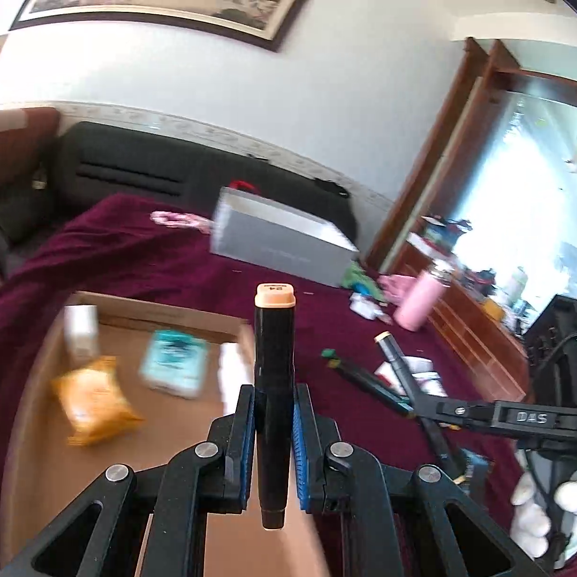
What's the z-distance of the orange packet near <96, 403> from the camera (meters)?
0.184

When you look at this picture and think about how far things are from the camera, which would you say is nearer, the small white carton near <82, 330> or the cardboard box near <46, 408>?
cardboard box

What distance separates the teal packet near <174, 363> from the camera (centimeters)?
26.3

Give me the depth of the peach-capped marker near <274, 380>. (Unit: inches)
3.9

